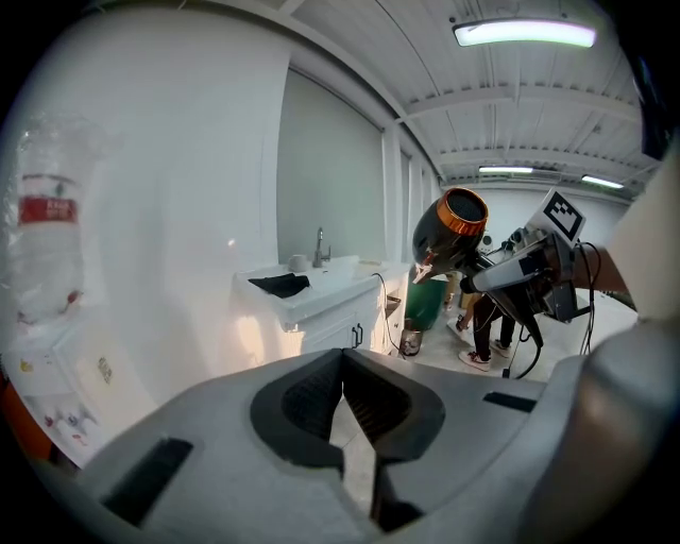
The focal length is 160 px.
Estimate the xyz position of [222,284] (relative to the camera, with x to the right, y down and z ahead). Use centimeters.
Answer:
(-55.4, 6.1, 65.3)

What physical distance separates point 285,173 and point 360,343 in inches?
43.61

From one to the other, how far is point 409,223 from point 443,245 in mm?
2790

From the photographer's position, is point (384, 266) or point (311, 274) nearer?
point (311, 274)

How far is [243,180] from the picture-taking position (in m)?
0.664

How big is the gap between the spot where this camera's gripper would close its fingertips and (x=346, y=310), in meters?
0.530

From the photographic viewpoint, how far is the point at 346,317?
0.633 metres

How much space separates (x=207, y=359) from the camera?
597 mm

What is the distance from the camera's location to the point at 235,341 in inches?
27.87

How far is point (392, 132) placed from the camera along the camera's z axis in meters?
1.822

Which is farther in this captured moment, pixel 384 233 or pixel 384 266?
pixel 384 233

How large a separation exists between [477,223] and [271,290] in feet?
1.801

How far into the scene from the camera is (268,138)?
2.319ft

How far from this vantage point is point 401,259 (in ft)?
7.221

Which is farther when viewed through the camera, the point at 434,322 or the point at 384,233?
the point at 384,233

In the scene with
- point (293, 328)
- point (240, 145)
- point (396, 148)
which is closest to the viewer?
point (293, 328)

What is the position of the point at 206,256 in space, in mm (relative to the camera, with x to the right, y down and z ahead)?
(-595, -65, 589)

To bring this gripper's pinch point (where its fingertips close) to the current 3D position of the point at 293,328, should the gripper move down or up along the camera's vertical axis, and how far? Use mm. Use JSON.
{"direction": "down", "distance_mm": 118}

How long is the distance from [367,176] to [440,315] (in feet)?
6.662

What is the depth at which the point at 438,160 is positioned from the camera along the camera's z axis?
3.173m

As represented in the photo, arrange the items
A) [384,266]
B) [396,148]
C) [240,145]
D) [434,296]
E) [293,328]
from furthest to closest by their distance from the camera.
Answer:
[396,148] → [434,296] → [384,266] → [240,145] → [293,328]

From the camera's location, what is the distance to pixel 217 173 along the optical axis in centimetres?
56.4

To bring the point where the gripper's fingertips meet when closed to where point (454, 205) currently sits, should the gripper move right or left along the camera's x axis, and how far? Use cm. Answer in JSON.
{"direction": "right", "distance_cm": 12.6}

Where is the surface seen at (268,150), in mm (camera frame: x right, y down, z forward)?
(-403, -674, 724)

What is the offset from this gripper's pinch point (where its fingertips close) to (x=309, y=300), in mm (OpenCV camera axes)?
(-100, 32, 354)

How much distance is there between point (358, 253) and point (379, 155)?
145.6 centimetres

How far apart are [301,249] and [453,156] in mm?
4381
